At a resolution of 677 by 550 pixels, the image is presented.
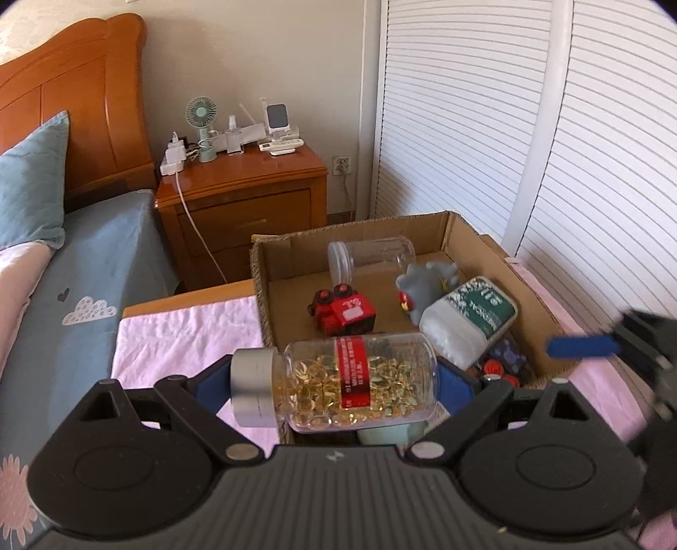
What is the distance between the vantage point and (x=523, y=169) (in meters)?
0.541

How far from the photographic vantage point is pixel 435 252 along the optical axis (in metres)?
0.412

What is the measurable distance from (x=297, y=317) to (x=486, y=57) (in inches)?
28.39

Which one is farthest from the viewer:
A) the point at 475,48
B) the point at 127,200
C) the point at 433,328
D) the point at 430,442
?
the point at 127,200

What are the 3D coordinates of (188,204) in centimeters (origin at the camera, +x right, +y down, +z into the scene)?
(-37.7, -20.5, 73.0)

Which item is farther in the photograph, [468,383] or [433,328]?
[433,328]

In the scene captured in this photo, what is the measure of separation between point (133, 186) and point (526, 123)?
1.051 metres

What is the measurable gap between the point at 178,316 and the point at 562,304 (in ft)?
2.217

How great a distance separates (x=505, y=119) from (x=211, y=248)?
32.57 inches

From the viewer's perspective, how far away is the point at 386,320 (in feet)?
1.059

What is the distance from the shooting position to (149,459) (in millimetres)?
51

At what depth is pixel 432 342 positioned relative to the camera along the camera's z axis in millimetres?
290

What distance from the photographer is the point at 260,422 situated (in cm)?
11.7

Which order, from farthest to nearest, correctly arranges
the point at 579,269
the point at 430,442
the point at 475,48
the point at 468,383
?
the point at 475,48
the point at 579,269
the point at 468,383
the point at 430,442

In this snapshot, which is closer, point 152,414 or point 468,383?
point 152,414

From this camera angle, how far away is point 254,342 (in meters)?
0.316

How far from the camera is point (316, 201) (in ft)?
2.904

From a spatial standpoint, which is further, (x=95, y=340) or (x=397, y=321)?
(x=95, y=340)

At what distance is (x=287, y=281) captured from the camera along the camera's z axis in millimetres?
365

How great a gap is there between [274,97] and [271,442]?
1.102m

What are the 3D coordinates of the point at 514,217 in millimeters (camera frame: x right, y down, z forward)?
(390, -146, 601)

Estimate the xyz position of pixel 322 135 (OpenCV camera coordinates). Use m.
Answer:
(-0.052, -0.583, 1.145)

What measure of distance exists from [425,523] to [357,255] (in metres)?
0.301
